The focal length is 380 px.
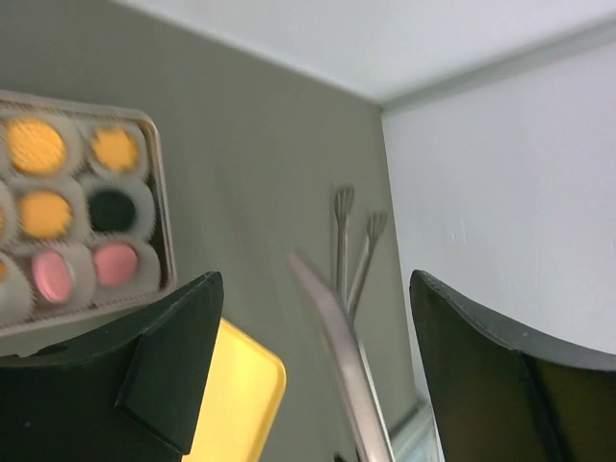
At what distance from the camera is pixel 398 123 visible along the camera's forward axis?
0.899m

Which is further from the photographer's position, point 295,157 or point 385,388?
point 385,388

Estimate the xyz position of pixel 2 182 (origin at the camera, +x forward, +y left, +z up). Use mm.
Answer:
(300, 250, 40)

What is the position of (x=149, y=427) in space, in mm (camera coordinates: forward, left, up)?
(86, 38, -45)

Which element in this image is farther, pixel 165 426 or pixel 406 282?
pixel 406 282

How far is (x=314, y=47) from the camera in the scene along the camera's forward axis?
23.50 inches

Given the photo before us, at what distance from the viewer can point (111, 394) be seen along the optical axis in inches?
2.78

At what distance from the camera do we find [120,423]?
0.074 m

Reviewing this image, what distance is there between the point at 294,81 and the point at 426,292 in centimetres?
59.3

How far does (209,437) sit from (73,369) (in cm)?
45.7

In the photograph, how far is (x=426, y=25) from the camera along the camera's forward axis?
57.0 centimetres

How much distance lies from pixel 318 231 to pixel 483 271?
15.64 inches

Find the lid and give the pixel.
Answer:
[342,338]

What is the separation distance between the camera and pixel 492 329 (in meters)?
0.086

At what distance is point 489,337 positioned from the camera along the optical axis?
81 millimetres

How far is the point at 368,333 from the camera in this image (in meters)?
0.734

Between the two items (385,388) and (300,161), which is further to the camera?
(385,388)

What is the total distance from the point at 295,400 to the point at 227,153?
37.7 cm
